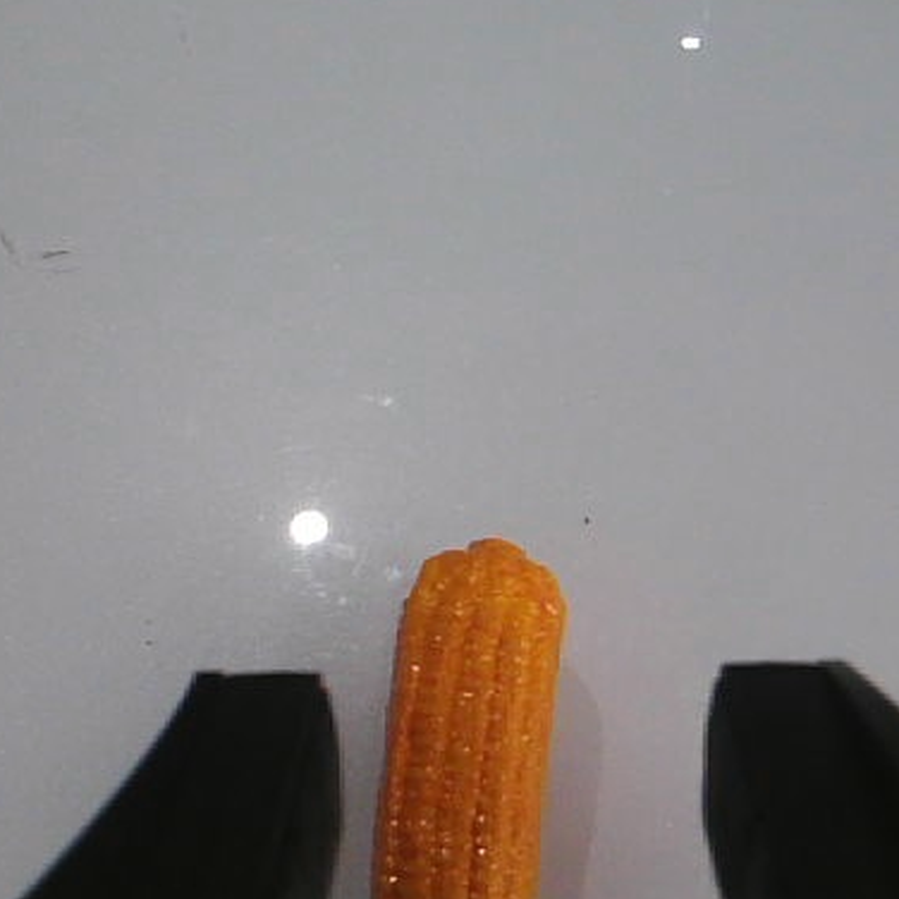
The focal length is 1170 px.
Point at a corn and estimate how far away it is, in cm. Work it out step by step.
Position in the image: (484, 620)
Opposite edges: (386, 782), (543, 799)
Size in the image = sqrt((543 - 386)^2 + (799 - 782)^2) = 158 px
True size ≈ 4.0 cm
Distance from the camera = focal length * true size / size in the image = 1170 * 4.0 / 158 = 29.6 cm
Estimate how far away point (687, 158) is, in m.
0.471
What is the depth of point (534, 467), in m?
0.391
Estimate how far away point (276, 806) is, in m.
0.096
